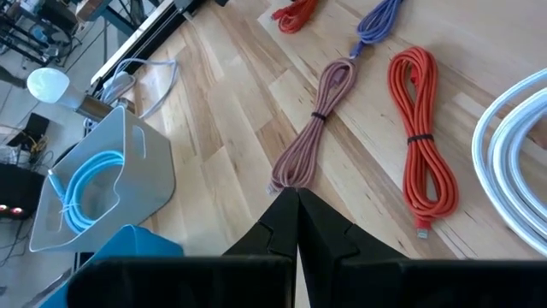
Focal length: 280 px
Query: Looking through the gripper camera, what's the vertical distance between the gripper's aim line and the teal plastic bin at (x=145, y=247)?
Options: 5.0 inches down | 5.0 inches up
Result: 5.0 inches down
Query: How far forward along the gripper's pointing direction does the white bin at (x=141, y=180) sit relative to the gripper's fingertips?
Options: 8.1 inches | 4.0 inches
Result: 8.1 inches
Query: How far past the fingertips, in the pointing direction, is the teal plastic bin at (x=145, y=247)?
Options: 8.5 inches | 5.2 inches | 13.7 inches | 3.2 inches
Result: 5.2 inches
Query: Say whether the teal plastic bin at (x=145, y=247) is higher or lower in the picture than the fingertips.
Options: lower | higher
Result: lower
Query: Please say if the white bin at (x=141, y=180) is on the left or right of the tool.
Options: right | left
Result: left
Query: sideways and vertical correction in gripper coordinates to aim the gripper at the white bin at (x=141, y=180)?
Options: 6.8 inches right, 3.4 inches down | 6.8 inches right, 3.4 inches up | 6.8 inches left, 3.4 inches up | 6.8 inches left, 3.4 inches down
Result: 6.8 inches left, 3.4 inches down
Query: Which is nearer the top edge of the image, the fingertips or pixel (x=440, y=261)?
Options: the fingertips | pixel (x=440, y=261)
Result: the fingertips
